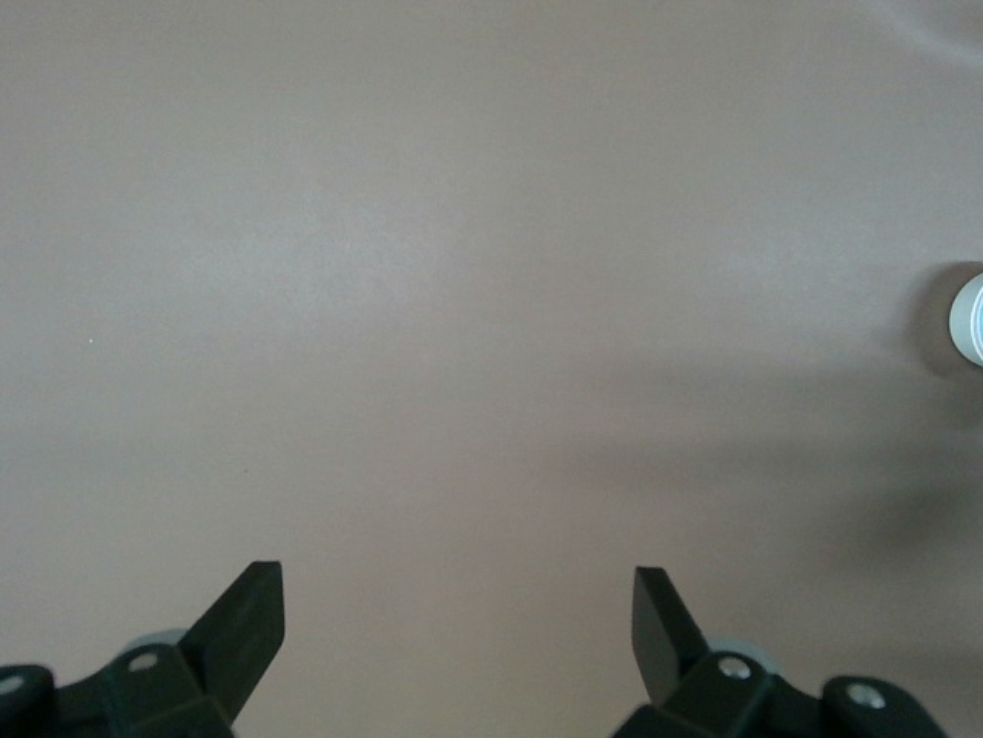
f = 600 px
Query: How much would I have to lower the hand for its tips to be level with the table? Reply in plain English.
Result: The tips are 44.2 centimeters up.
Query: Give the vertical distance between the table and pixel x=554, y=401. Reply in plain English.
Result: It's 0.0 centimeters up.
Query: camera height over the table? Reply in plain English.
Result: It's 60.0 centimeters up.
